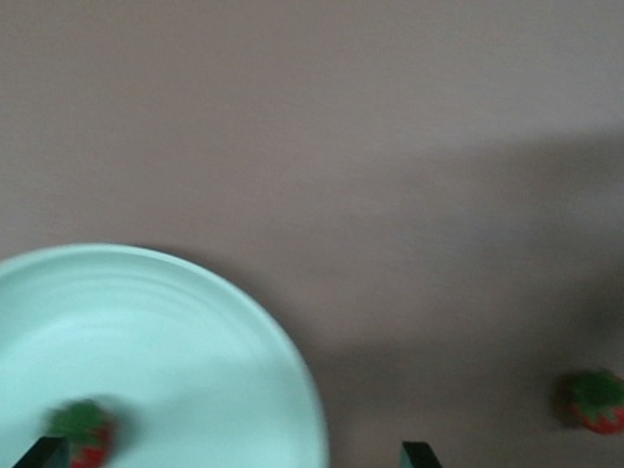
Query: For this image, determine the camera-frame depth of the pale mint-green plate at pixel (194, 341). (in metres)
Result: 0.263 metres
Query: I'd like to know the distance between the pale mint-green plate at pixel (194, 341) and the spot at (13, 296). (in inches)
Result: 3.3 inches
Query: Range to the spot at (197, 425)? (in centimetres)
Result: 26.3 centimetres
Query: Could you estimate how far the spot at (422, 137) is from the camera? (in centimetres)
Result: 29.4 centimetres
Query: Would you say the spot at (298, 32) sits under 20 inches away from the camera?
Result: yes
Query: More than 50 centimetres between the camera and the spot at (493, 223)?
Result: no
